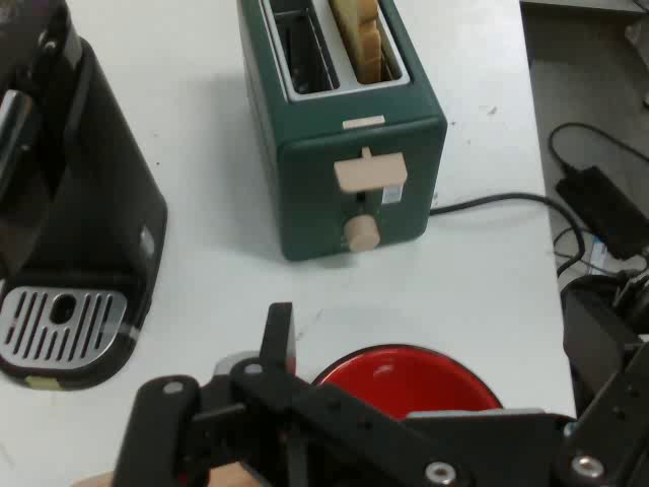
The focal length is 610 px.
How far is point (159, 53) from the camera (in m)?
0.71
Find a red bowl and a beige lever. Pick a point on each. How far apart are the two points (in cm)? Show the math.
Red bowl: at (400, 379), depth ≈ 48.6 cm
Beige lever: at (370, 172), depth ≈ 43.1 cm
Offset across the image ≈ 16.0 cm
Depth offset = 48.6 − 43.1 = 5.5 cm
Total distance = √(offset across the image² + depth offset²) = √(16.0² + 5.5²) = 16.9 cm
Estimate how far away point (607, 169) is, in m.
1.39
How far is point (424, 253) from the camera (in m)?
0.57
